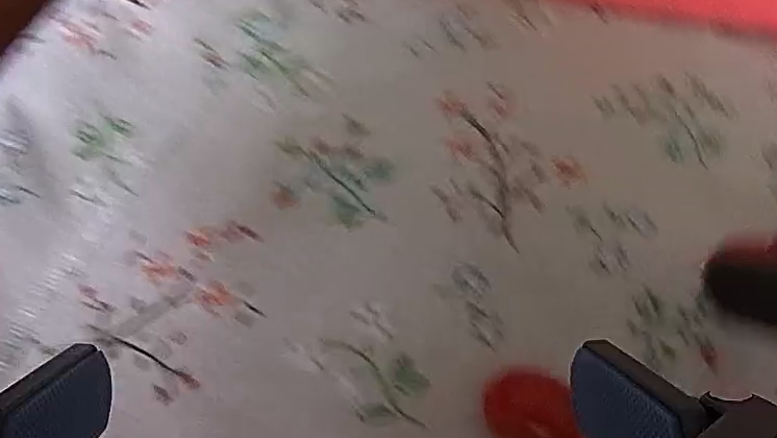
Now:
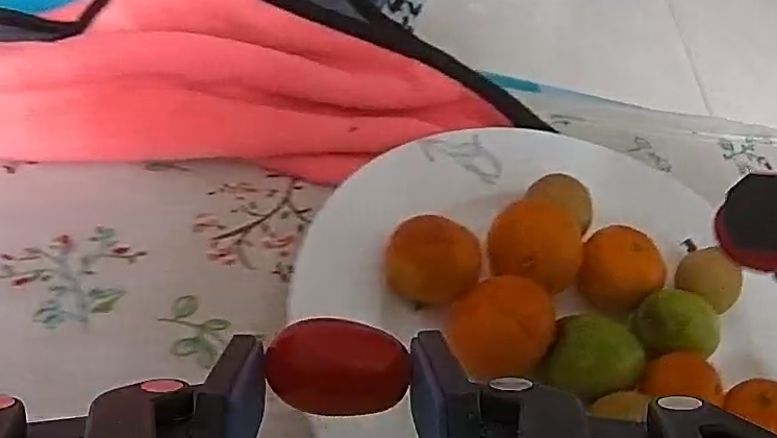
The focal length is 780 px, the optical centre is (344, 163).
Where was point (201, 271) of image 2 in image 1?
out of view
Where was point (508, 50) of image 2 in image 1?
out of view
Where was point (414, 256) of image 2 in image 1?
out of view
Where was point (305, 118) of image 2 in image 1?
out of view
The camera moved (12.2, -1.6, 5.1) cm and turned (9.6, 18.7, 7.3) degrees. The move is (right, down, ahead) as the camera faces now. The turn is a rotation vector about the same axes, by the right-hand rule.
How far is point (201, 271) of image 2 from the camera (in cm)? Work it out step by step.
Same point in image 1: out of view, so can't triangulate
Depth ≈ 25.7 cm
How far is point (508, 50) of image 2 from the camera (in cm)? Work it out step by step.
Same point in image 1: out of view, so can't triangulate
Depth ≈ 102.0 cm
